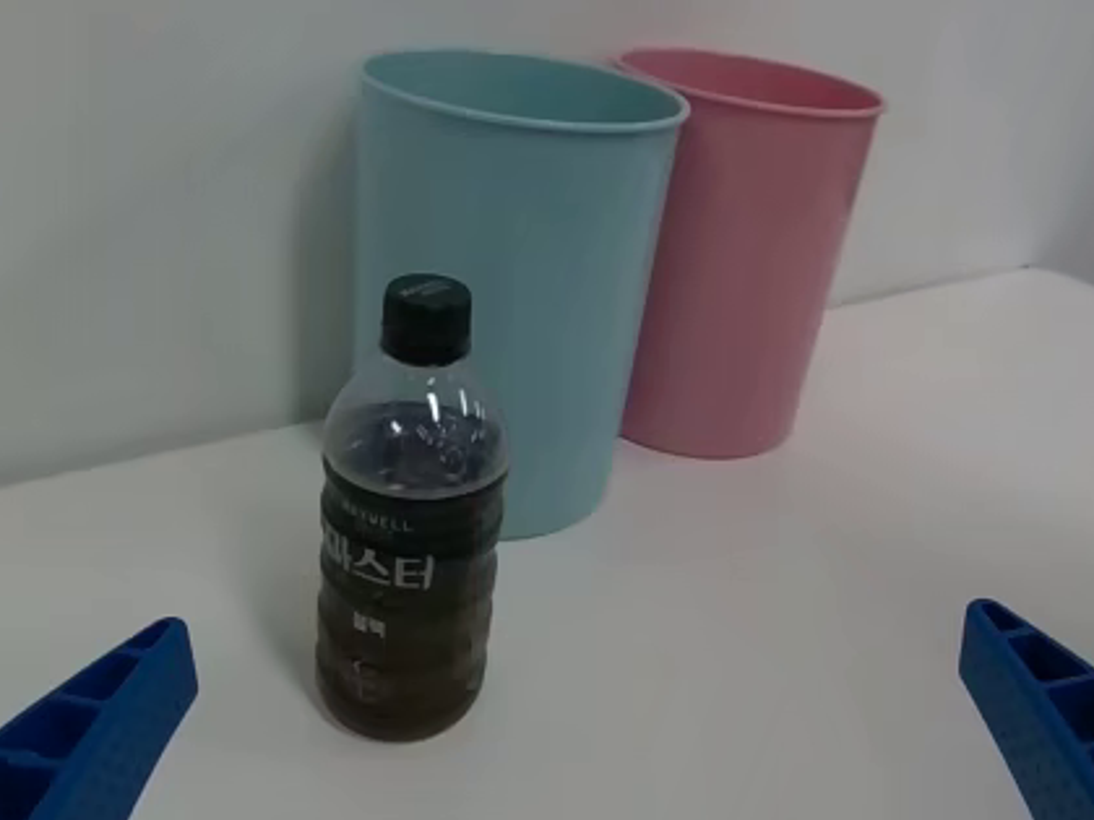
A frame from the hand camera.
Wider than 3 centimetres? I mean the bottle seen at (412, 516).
Yes.
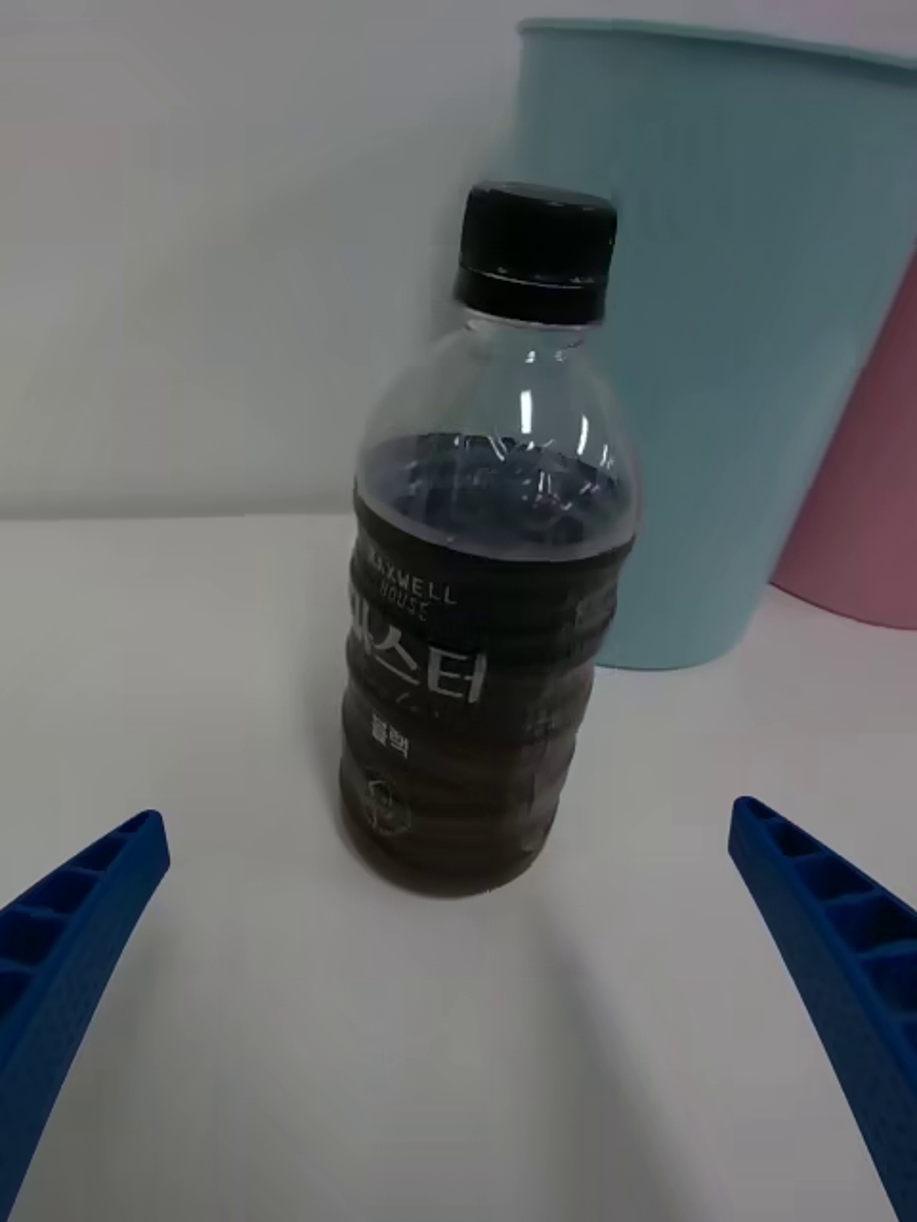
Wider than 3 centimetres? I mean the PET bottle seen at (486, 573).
Yes.
